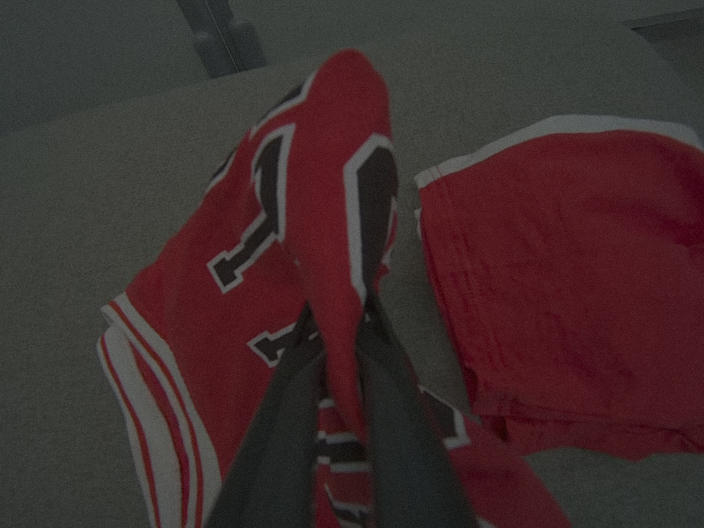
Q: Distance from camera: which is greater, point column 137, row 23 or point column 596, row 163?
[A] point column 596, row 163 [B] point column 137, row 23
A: [B]
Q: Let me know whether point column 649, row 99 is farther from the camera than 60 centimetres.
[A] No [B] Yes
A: [A]
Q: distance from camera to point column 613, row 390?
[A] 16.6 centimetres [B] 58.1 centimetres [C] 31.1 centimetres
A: [A]
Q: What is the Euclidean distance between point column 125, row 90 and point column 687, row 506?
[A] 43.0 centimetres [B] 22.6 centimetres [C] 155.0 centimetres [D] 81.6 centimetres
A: [D]
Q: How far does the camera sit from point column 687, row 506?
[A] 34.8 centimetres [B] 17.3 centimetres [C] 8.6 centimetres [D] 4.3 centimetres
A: [B]
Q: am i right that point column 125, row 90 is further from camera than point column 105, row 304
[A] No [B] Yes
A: [B]
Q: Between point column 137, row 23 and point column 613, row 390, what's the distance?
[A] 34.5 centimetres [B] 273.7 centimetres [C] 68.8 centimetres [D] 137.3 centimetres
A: [C]
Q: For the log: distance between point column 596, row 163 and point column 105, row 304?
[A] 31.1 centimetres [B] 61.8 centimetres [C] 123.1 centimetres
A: [A]
